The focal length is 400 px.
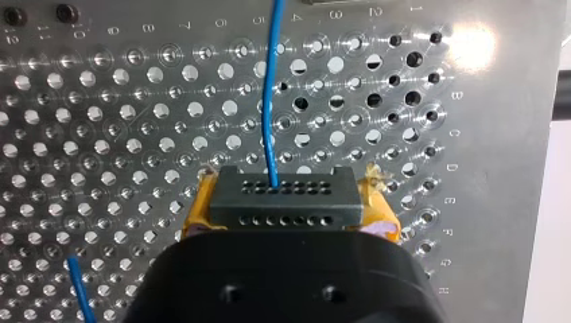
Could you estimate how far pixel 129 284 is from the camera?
0.273m

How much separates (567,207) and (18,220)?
351 millimetres

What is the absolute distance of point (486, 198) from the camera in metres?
0.231

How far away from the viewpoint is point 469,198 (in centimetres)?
23.2

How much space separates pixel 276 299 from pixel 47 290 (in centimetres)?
27.5

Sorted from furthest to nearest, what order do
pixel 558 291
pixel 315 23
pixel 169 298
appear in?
1. pixel 558 291
2. pixel 315 23
3. pixel 169 298

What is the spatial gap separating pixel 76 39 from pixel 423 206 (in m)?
0.219

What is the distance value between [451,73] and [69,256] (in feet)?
0.858

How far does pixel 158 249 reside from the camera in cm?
26.3

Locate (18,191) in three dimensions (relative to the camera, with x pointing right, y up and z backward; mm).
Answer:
(-170, -16, -258)

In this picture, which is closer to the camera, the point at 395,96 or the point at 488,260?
the point at 395,96

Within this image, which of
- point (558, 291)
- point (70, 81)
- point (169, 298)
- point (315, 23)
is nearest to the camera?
point (169, 298)

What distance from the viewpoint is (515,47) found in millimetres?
205

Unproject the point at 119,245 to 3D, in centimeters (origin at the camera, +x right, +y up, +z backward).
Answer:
(-10.8, -5.2, -26.4)

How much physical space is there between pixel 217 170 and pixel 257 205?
0.444 ft

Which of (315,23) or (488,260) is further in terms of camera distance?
(488,260)

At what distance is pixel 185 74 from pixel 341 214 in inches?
5.86

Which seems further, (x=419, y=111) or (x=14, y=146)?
(x=14, y=146)

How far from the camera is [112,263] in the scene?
10.59 inches

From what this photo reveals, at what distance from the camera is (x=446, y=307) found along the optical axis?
0.840 ft

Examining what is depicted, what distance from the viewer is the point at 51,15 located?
22.2 centimetres

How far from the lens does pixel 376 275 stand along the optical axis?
7.5cm

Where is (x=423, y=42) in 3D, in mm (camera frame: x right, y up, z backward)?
(72, 64, -209)
